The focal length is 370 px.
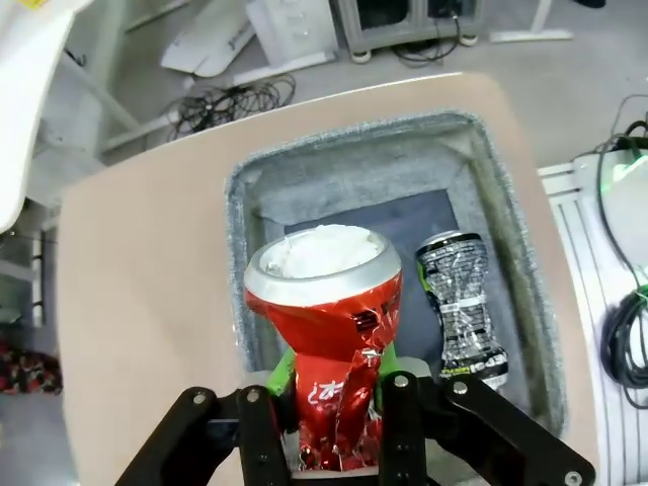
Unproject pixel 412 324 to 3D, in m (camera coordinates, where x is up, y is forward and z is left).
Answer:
(-0.067, 0.316, -0.078)

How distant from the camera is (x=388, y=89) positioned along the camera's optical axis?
1.268 feet

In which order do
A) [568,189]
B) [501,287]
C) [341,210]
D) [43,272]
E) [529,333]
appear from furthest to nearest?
[43,272] → [568,189] → [341,210] → [501,287] → [529,333]

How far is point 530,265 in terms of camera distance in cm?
23.7

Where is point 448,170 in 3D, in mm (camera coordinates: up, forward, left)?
(74, 329, -116)

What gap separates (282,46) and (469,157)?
1267 mm

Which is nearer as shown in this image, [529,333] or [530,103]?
[529,333]

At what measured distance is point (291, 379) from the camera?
11.9cm

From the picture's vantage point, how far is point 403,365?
4.77 inches

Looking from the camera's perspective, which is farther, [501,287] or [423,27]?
[423,27]

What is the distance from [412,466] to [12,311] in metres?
2.111

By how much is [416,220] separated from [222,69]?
4.806ft

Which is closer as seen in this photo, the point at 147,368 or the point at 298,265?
the point at 298,265

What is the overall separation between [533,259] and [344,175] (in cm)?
18.2

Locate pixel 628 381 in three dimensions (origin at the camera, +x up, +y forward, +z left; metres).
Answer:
(-0.181, 0.353, -0.415)

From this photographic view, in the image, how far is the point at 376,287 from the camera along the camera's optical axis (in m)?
0.111

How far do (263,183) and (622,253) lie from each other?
18.65 inches

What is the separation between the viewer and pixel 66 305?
0.392 meters

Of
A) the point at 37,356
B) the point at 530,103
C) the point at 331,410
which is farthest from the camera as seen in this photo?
the point at 530,103

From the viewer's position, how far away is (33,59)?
63.5cm

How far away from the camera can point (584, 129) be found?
1.107 metres

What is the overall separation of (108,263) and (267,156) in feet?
0.828

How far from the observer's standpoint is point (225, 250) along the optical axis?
36.9 centimetres
